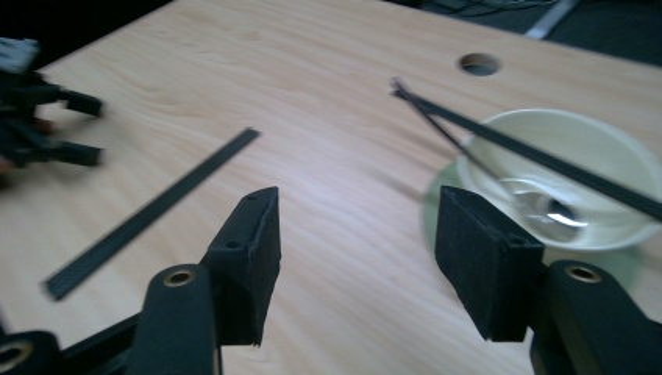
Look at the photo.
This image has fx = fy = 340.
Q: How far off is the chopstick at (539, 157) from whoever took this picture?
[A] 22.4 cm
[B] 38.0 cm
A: [A]
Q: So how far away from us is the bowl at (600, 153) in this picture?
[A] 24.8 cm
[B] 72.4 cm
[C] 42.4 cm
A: [A]
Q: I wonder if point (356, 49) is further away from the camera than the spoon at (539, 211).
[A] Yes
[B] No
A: [A]
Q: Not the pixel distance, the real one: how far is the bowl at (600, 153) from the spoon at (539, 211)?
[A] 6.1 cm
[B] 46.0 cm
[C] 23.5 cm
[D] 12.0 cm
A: [A]
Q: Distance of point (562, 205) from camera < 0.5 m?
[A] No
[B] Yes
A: [B]
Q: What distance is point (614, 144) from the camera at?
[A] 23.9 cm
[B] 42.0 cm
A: [A]
